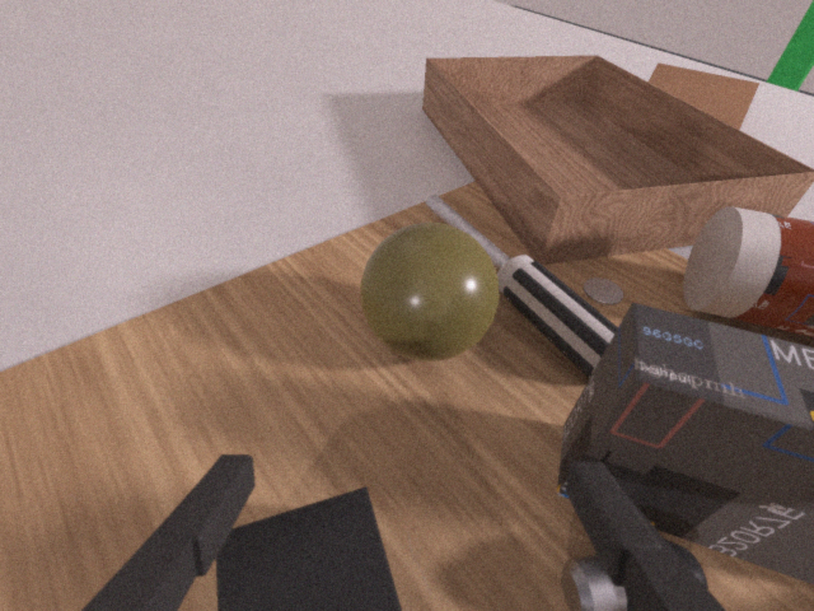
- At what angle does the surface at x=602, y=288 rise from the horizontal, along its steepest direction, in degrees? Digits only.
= 0
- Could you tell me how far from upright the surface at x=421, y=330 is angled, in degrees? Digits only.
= 13
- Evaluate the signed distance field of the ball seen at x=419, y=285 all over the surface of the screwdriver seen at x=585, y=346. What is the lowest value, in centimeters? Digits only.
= 1.9
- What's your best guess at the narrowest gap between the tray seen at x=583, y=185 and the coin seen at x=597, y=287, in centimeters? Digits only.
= 1.7
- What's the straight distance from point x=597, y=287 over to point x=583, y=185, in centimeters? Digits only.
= 11.4
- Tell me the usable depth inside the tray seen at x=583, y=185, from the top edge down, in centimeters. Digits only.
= 4.1
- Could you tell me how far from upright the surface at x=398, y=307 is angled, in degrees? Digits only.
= 26
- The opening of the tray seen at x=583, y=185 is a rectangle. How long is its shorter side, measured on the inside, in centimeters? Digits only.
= 16.4
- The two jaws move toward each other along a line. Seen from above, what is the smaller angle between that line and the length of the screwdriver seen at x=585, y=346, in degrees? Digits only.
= 59
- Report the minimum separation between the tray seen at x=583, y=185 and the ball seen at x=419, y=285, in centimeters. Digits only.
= 5.9
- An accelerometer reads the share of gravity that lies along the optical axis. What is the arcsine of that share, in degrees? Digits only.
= 44
